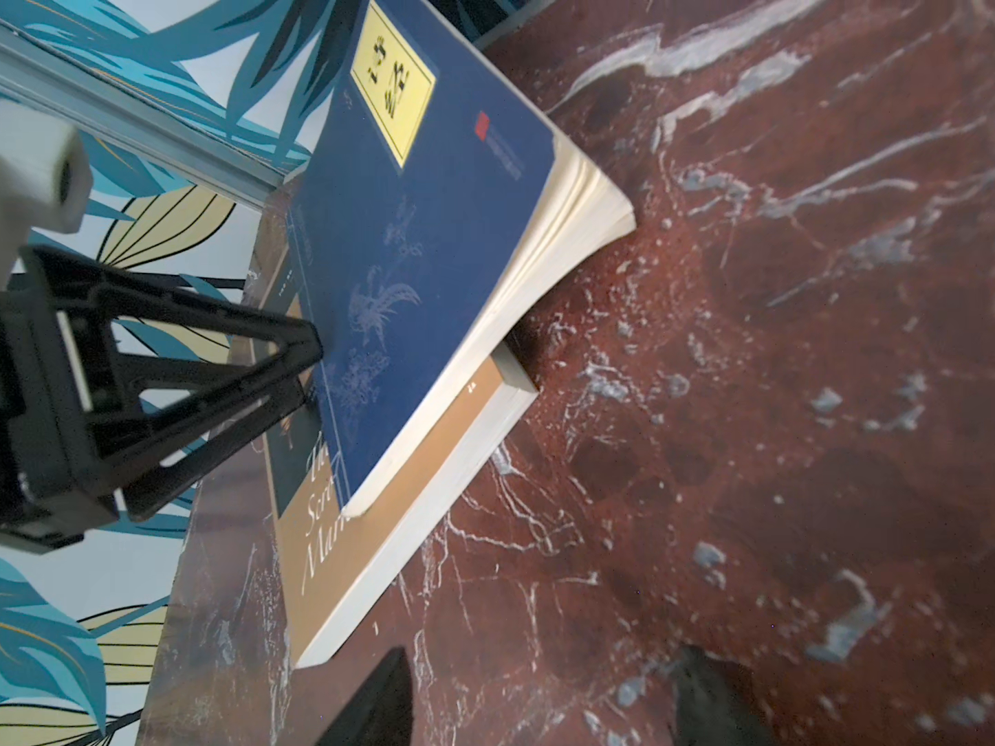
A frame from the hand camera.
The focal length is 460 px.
As shown by the wrist cam, the gripper reaches the book at (x=452, y=204) in aim by moving up.
Projected onto the approach axis, the distance from the fingertips to the book at (x=452, y=204) comes to 9 cm.
The horizontal offset in the image from the tool tip to the book at (x=452, y=204) is 3 cm to the left.
